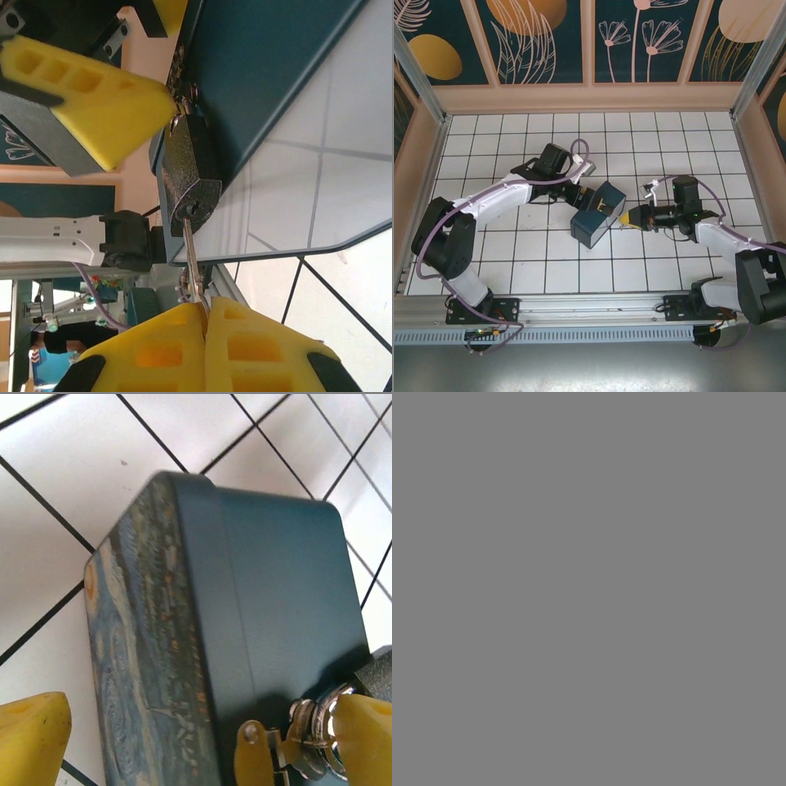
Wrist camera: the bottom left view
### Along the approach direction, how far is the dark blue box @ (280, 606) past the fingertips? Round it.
I'd say 0.02 meters.

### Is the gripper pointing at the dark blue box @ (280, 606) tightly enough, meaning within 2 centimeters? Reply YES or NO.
NO

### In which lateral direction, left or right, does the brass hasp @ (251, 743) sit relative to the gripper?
My answer: right.

